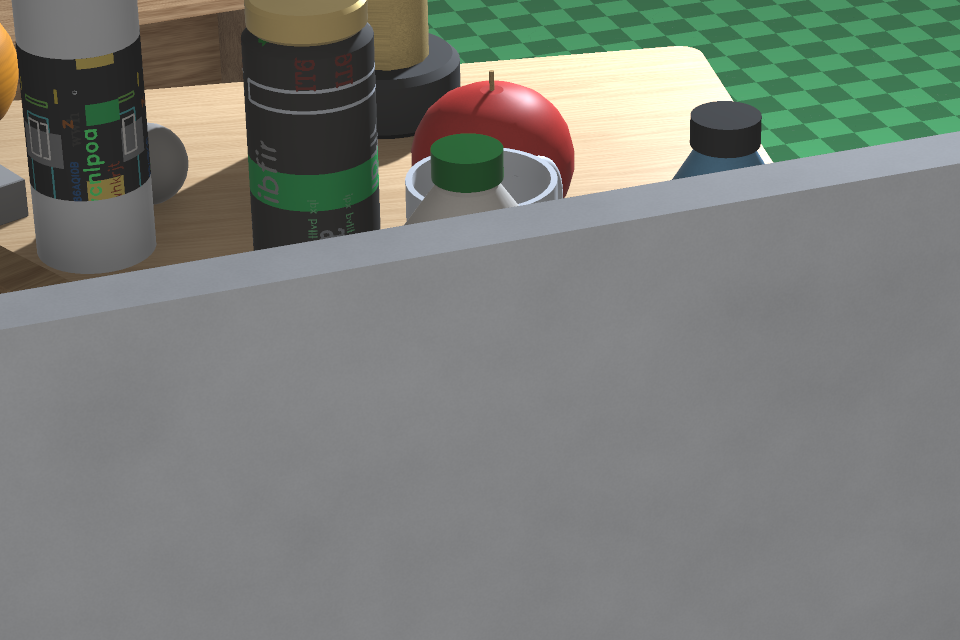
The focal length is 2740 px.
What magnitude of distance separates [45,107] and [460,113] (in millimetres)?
202

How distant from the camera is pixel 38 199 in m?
1.353

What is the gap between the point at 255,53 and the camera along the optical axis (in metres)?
1.260

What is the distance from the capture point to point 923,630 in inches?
34.28

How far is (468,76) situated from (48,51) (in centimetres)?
33.2

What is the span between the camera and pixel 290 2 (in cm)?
126.1

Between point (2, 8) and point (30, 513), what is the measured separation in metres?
1.784

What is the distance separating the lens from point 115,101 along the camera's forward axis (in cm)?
132.2

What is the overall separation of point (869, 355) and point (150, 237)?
2.061 feet

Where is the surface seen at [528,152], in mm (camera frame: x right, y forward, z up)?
(24, 1344, 82)

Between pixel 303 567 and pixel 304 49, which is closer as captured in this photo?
pixel 303 567

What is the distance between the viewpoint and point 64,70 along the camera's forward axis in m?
1.307

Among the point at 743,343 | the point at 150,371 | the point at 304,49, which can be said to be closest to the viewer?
the point at 150,371

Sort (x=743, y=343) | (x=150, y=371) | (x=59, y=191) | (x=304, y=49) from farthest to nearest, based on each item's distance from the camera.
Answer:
(x=59, y=191), (x=304, y=49), (x=743, y=343), (x=150, y=371)

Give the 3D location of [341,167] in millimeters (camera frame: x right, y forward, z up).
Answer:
(-65, 1281, 71)

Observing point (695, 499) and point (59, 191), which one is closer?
point (695, 499)

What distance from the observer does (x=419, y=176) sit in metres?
1.271

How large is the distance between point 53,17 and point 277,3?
114 millimetres

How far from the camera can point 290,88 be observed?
125.9 cm

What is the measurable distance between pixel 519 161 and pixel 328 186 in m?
0.090

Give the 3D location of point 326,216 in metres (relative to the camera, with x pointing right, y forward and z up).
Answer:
(-0.072, 1.290, 0.049)

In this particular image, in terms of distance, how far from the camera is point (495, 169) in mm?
1117

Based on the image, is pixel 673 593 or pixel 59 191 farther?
pixel 59 191
